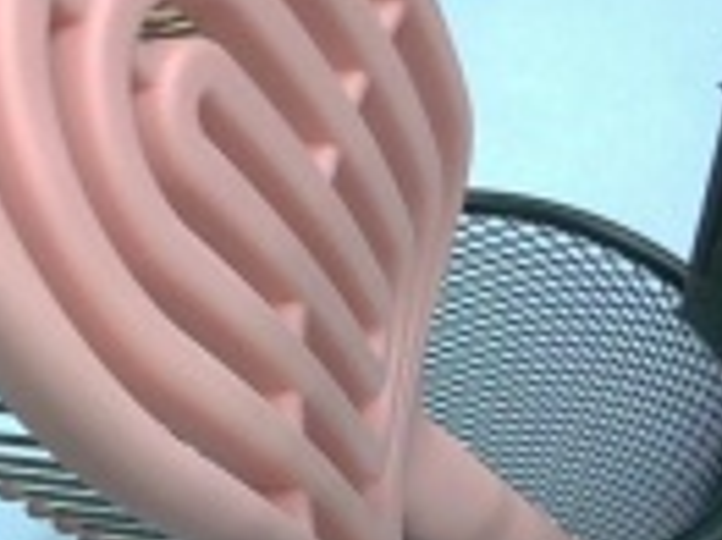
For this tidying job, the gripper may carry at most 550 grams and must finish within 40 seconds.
Estimate the distance between the camera and the hairbrush @ (x=173, y=162). Reply in plain English. Answer: Depth: 10.3cm.
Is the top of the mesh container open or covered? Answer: The top of the mesh container looks open.
depth of point (x=250, y=30)
Reply in plain English. Answer: Around 11.4cm.
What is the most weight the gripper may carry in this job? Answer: 550 grams
How far off is the hairbrush @ (x=173, y=162) from point (x=46, y=184)? Reply in plain English. Answer: Estimated: 1.9cm.
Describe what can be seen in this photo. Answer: A pink hairbrush with curved ribs and slots across its back fills much of the view, very close to the camera. Behind it on the right is a dark mesh container with a rounded rim. The background is a plain pale blue.
